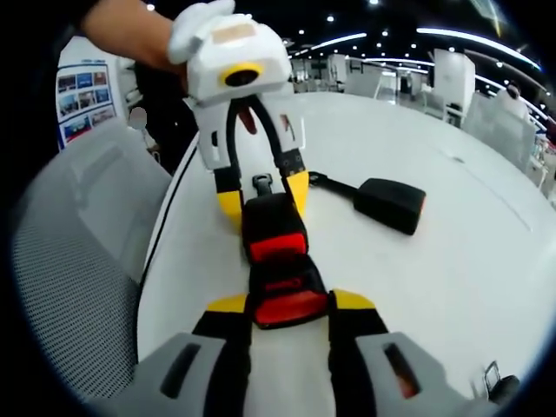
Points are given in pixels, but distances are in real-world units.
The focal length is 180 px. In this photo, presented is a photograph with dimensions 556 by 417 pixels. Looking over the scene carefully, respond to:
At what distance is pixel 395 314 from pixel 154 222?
0.330 m

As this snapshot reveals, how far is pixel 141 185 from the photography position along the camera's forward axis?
0.796 ft

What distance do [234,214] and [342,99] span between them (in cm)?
112.7

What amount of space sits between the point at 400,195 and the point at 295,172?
106mm

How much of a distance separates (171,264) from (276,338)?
12.9cm

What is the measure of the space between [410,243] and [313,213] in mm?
107

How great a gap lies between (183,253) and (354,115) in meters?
0.642

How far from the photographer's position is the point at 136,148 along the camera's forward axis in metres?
0.254

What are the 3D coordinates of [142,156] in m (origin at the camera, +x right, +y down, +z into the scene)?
(-0.278, -0.109, 0.264)

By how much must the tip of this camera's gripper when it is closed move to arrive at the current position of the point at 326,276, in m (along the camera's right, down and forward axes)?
(0.028, -0.011, 0.010)

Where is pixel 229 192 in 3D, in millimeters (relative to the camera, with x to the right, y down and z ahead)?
(-49, -18, 158)

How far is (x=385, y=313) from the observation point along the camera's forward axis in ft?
0.339

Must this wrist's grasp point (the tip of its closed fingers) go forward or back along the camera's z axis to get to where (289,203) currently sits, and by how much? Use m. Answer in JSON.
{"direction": "forward", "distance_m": 0.043}

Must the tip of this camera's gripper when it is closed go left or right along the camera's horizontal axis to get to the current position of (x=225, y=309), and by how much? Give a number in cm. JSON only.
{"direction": "left", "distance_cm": 3.5}

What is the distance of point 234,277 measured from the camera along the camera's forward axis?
0.144 metres

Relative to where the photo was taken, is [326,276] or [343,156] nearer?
[326,276]

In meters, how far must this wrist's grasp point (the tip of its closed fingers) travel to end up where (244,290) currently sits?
0.037

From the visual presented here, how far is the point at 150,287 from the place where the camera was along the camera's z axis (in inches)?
5.38

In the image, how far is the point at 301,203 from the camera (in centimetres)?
17.5

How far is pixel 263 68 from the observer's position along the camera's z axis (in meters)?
0.090

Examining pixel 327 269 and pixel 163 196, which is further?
pixel 163 196

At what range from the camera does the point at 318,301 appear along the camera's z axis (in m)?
0.103

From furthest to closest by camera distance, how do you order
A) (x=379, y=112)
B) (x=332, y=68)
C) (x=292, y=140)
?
(x=332, y=68) → (x=379, y=112) → (x=292, y=140)

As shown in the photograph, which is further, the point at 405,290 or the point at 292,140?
the point at 292,140

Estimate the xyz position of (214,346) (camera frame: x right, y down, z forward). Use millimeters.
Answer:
(-26, 50, 51)

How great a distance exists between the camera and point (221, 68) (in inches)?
3.12

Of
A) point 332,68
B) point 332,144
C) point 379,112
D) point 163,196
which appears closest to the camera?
point 163,196
